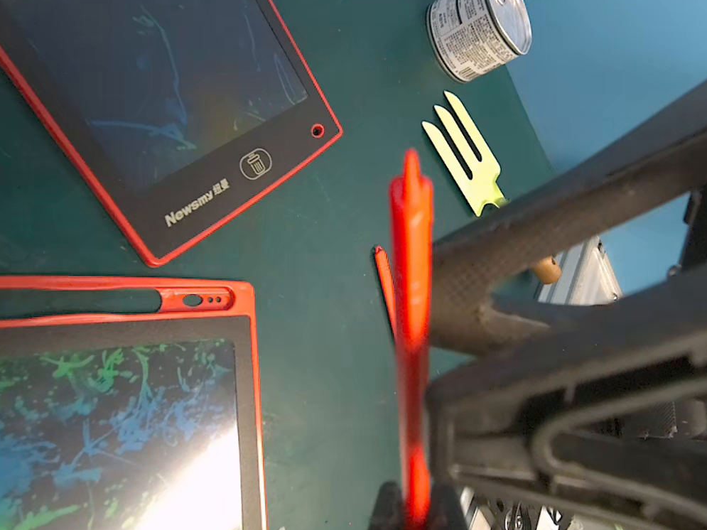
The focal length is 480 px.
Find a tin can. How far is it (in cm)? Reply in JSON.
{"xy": [475, 18], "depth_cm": 37.5}
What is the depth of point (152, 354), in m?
0.188
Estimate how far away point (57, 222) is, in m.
0.174
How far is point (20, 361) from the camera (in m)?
0.157
